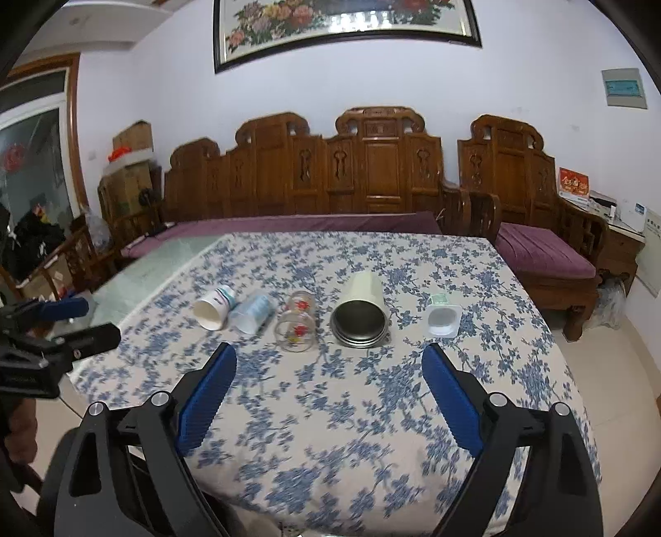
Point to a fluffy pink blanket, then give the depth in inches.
I can't find the fluffy pink blanket in this picture.
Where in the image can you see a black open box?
This image doesn't seem to have a black open box in it.
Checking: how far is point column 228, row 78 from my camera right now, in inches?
Close to 51.0 inches.
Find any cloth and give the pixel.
column 351, row 413
